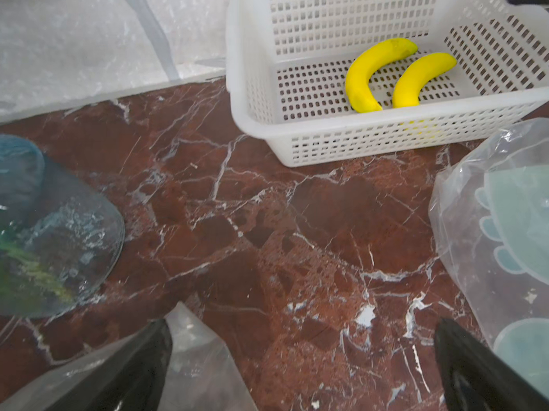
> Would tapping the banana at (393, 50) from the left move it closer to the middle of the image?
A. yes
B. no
B
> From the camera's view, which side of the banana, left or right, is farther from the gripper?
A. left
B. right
B
